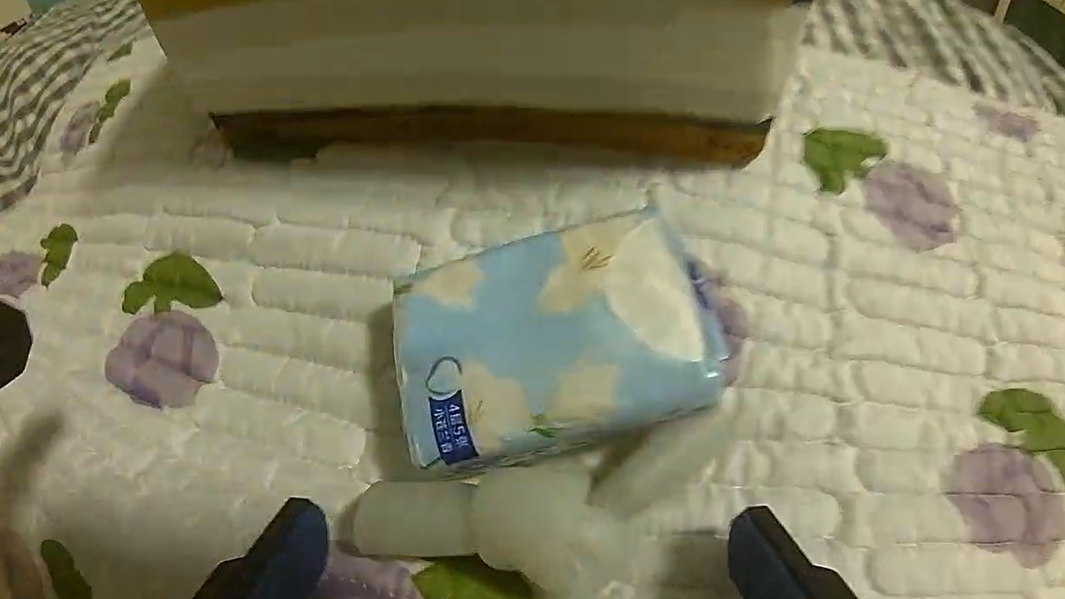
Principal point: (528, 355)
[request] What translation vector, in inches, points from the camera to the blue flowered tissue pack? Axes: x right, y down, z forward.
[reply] (0.2, -0.1, 4.5)
